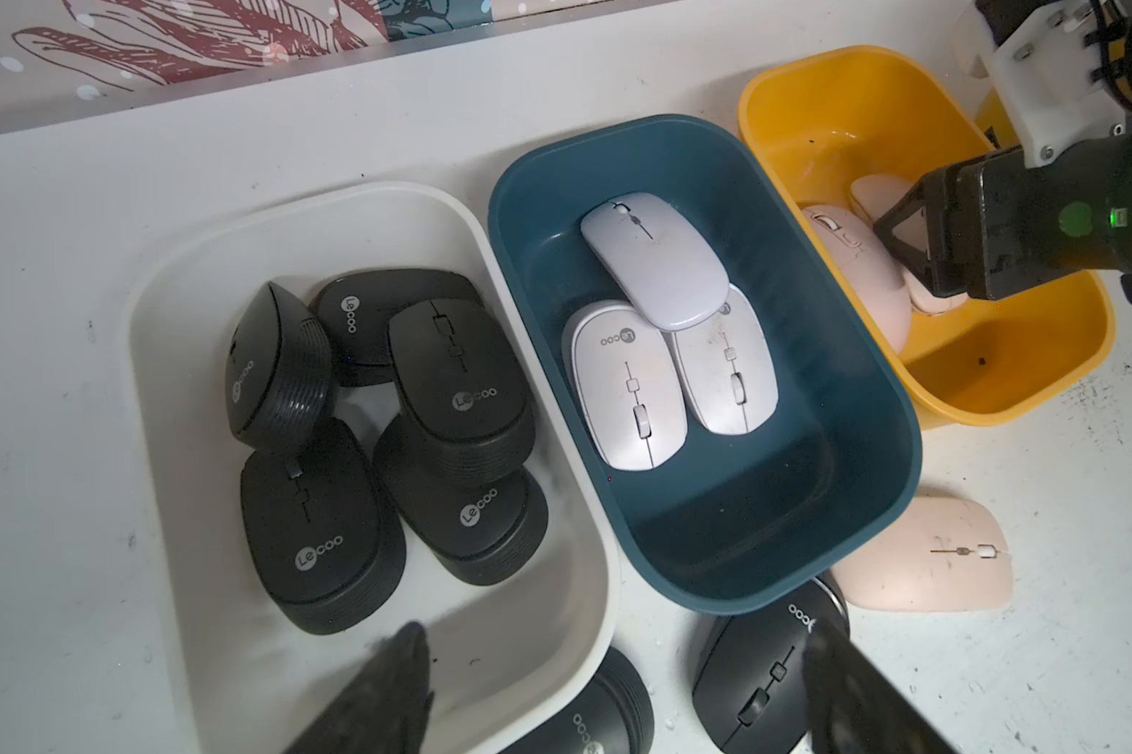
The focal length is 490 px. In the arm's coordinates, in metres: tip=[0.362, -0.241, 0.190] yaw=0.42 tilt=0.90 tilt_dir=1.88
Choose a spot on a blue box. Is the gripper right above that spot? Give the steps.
Blue box: at (864, 362)
Spot straight below the gripper: (567, 614)
Error right in the picture ≈ 0.154 m
Error up in the picture ≈ 0.116 m
Picture right, in the arm's axes = (cos(yaw), sin(yaw)) = (cos(0.42), sin(0.42)) = (0.913, 0.408)
Picture up, in the arm's axes = (-sin(yaw), cos(yaw)) = (-0.408, 0.913)
Move = error right × picture right + error up × picture up = 0.154 × (0.913, 0.408) + 0.116 × (-0.408, 0.913) = (0.093, 0.169) m
Goal = tip + move = (0.362, -0.241) + (0.093, 0.169) = (0.455, -0.072) m
Length of the move = √(0.093² + 0.169²) = 0.193 m
Lined up (within 0.02 m)? 0.193 ≥ 0.02, so no
